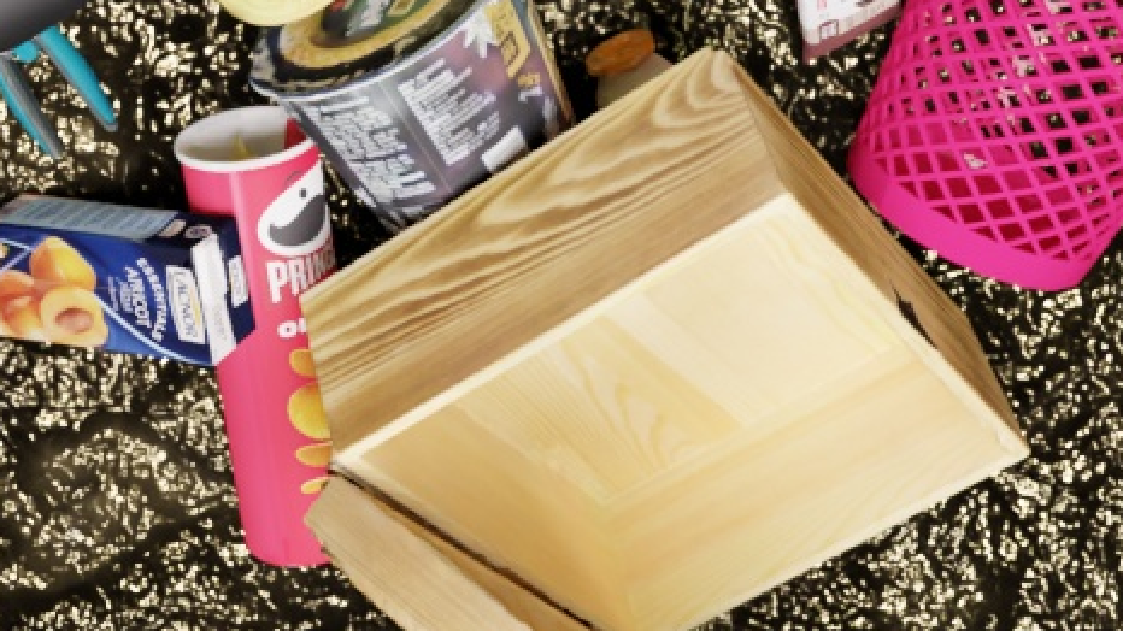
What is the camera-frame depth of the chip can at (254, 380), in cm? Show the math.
Edge pixels: (240, 108), (321, 565)
True size parallel to the image plane ≈ 22.8 cm
Size in the image = √((321 − 240)² + (565 − 108)²) = 464 px
Focal length ≈ 2210 px
Distance = focal length × true size ÷ size in the image = 2210 × 22.8 ÷ 464 = 108.6 cm
